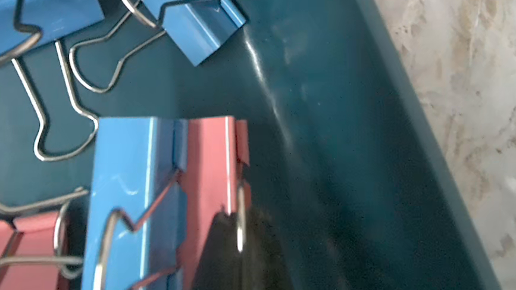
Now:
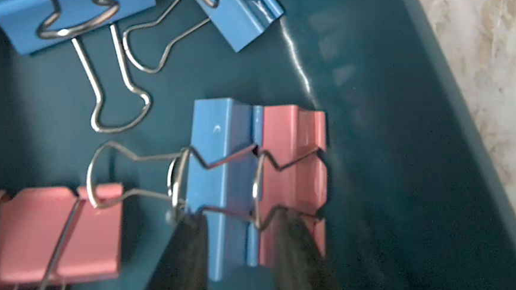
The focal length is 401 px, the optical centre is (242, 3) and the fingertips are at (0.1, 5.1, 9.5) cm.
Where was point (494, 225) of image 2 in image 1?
[457, 246]
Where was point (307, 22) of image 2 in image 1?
[271, 32]
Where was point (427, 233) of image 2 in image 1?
[391, 253]
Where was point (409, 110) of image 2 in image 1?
[373, 130]
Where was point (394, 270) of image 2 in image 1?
out of view
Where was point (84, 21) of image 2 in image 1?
[3, 51]
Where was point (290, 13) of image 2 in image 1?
[254, 22]
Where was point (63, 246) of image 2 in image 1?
out of view
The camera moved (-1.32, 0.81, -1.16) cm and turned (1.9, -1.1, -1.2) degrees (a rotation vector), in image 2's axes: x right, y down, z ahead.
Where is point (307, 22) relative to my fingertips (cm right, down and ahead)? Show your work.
In image 1: (271, 32)
Lens distortion: small
With the camera's turn undone = (271, 32) rotated by (-1.9, 1.1, 1.2) degrees = (278, 46)
Parallax in x = 278 - 307 = -29 px
Pixels from centre = 278 - 242 = 36 px
Depth = (focal length * move right - pixels from centre * move ahead) / parallax = (401 * (-1.32) - 36 * (-1.16)) / (-29) = (-529.32 - (-41.76)) / (-29) = -487.56 / (-29) = 16.8 cm
Right of the camera = (x - centre x) * depth / focal length = (307 - 242) * 16.8 / 401 = 2.7 cm
Down from the camera = (y - centre y) * depth / focal length = (22 - 3) * 16.8 / 401 = 0.8 cm
Offset = (right, down, depth) - fingertips = (2.7, 0.8, 16.8) - (0.1, 5.1, 9.5) = (2.6, -4.3, 7.3) cm
Is that point where the fingertips would close? no
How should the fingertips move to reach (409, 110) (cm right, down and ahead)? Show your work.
In image 1: (373, 130)
Lens distortion: small
With the camera's turn undone = (373, 130) rotated by (-1.9, 1.1, 1.2) degrees = (380, 149)
Parallax in y = 149 - 110 = 39 px
Pixels from centre = 149 - 3 = 146 px
Depth = (focal length * move down - pixels from centre * move ahead) / parallax = (401 * 0.81 - 146 * (-1.16)) / 39 = (324.81 - (-169.36)) / 39 = 494.17 / 39 = 12.7 cm
Right of the camera: about 5.3 cm
Down from the camera: about 3.2 cm
Offset = (right, down, depth) - fingertips = (5.3, 3.2, 12.7) - (0.1, 5.1, 9.5) = (5.2, -1.9, 3.2) cm
Is that point where the fingertips would close? no
